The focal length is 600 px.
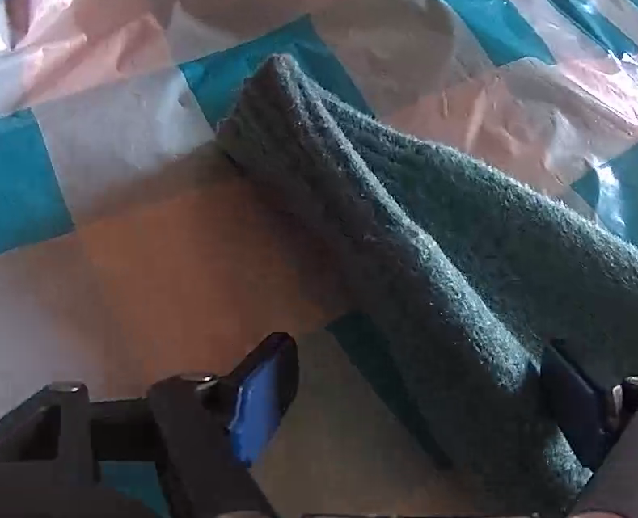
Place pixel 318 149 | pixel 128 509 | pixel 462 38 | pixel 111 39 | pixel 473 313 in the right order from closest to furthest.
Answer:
pixel 128 509
pixel 473 313
pixel 318 149
pixel 111 39
pixel 462 38

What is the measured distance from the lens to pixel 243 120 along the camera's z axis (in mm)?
174

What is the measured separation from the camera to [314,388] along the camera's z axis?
155mm

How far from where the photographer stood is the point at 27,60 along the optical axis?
0.181 metres

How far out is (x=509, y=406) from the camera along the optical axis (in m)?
0.127

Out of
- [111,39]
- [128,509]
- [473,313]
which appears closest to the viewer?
[128,509]

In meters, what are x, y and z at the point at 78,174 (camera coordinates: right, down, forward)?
(-0.072, -0.023, 0.168)

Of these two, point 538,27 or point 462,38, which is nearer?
point 462,38

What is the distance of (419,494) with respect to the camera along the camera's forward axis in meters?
0.142

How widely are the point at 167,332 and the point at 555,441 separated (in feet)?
0.323

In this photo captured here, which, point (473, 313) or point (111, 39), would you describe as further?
point (111, 39)

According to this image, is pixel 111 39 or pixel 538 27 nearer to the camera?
pixel 111 39

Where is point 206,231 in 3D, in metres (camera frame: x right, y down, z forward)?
(-0.032, -0.007, 0.172)

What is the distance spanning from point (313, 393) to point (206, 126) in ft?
0.300

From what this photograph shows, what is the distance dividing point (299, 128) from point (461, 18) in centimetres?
11.7

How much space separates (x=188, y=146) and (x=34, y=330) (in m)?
0.076

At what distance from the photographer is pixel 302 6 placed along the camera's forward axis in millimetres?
220

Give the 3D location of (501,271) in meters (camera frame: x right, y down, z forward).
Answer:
(0.049, 0.004, 0.159)

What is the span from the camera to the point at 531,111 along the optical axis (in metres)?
0.223

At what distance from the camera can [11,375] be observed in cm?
13.4

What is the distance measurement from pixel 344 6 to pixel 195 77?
0.068 meters

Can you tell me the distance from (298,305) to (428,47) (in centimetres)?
12.1

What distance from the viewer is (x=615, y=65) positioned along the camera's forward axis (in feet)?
0.888
